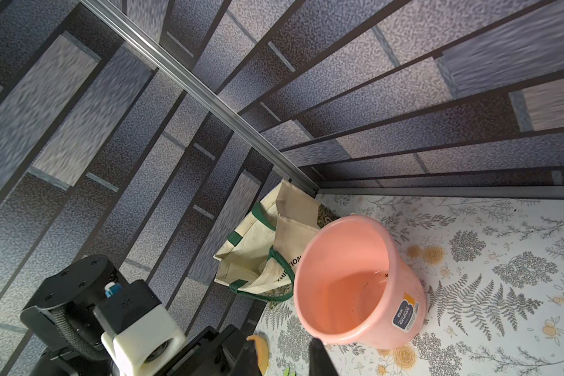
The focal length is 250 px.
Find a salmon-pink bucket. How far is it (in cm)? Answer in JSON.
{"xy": [359, 295], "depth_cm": 56.6}
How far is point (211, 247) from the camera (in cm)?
77.6
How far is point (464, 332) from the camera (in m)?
0.42
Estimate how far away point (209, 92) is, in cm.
71.4
